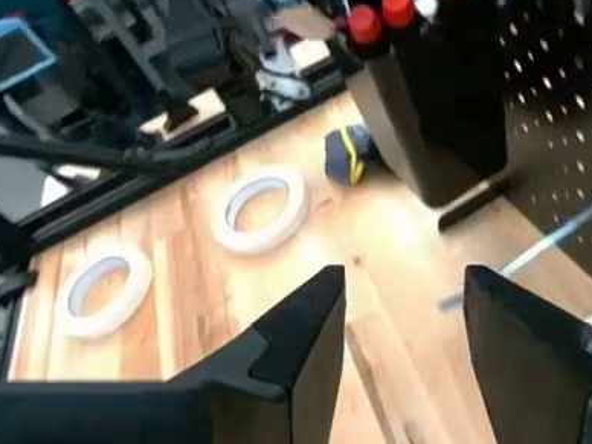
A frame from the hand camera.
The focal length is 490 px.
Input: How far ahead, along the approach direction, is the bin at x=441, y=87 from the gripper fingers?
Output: 16.8 cm.
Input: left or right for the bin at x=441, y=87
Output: Right.
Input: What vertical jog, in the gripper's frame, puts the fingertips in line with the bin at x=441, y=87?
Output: Up by 1.8 cm.
